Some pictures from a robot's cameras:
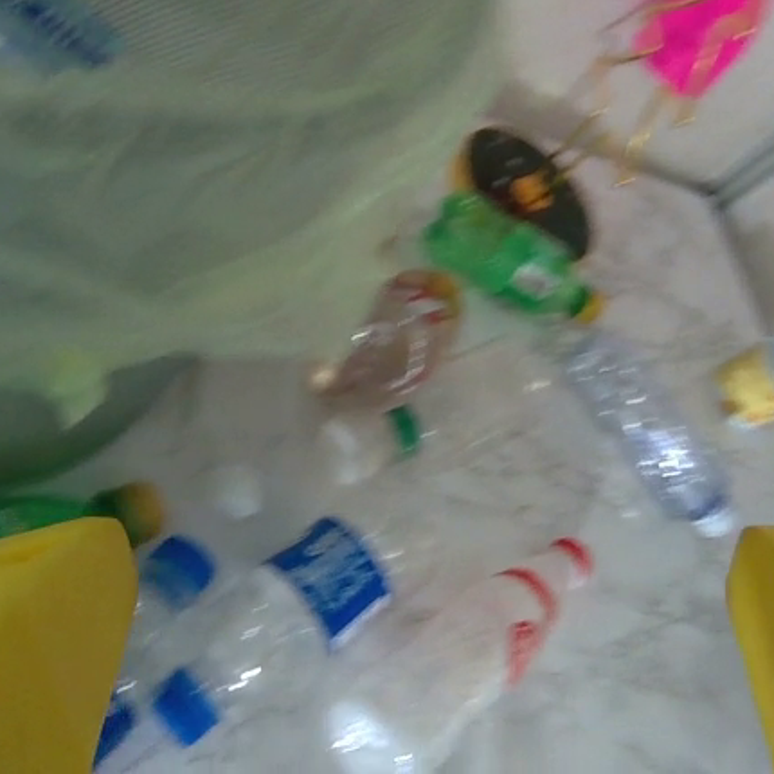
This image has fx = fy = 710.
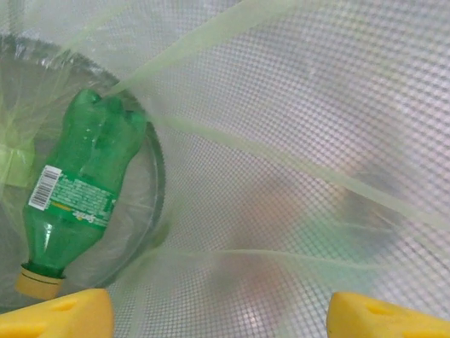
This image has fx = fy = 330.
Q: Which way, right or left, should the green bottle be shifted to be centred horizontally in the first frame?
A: left
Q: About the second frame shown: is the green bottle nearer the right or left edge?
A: left
